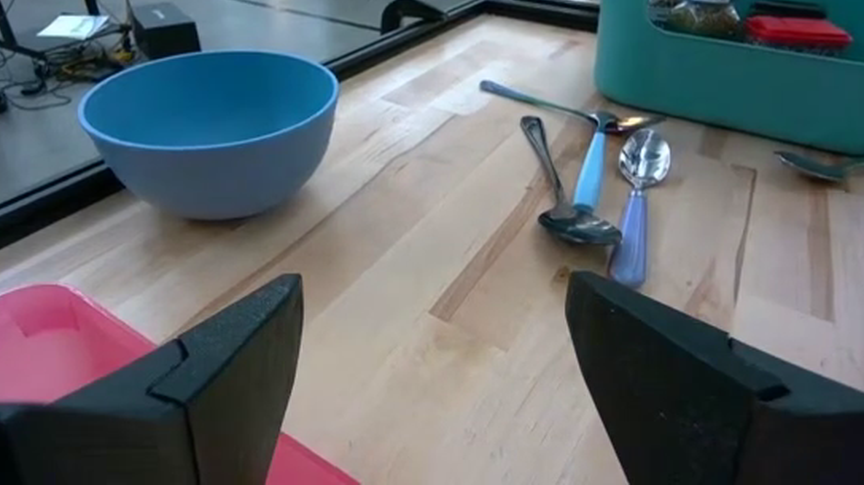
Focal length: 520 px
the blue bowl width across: 12.4 cm
